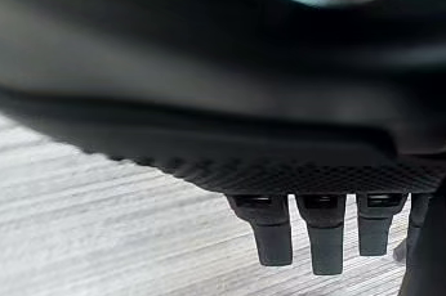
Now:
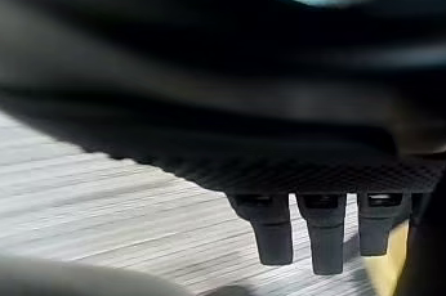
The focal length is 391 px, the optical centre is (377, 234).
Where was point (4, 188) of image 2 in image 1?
[138, 179]
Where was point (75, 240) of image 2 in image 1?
[189, 222]
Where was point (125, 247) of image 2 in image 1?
[228, 230]
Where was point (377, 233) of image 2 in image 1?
on the gripper
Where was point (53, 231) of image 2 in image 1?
[173, 214]
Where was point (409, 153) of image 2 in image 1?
on the gripper
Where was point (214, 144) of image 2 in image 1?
on the gripper
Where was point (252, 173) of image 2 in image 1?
on the gripper
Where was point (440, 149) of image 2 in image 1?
on the gripper
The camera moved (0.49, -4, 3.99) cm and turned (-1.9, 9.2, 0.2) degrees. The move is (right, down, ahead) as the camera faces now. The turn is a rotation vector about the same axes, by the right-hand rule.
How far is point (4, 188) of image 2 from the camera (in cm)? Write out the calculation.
Match in image 1: (138, 179)
Lens distortion: small
Corrected for the turn = (138, 179) rotated by (1.9, -9.2, -0.2) degrees = (39, 159)
Disparity in x = 39 - 4 = 35 px
Pixels from centre = 39 - 377 = -338 px
Depth = (focal length * move right - pixels from centre * move ahead) / disparity = (391 * 0.49 - (-338) * 3.99) / 35 = (191.59 - (-1348.62)) / 35 = 1540.21 / 35 = 44.0 cm
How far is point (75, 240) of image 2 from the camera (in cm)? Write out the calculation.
Match in image 1: (189, 222)
Lens distortion: small
Corrected for the turn = (189, 222) rotated by (1.9, -9.2, -0.2) degrees = (104, 208)
Disparity in y = 208 - 240 = -32 px
Pixels from centre = 208 - 234 = -26 px
Depth = (focal length * move down - pixels from centre * move ahead) / disparity = (391 * (-4) - (-26) * 3.99) / (-32) = (-1564 - (-103.74)) / (-32) = -1460.26 / (-32) = 45.6 cm
